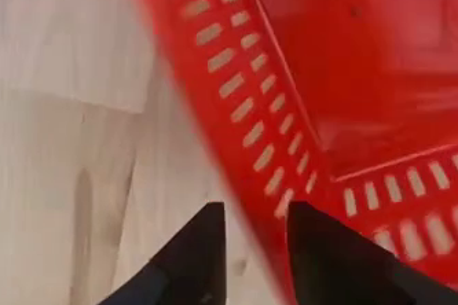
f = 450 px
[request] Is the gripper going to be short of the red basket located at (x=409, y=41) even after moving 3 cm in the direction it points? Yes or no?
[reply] yes
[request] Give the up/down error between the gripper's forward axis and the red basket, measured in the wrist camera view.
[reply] up by 3.8 cm
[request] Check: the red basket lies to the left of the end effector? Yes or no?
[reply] no
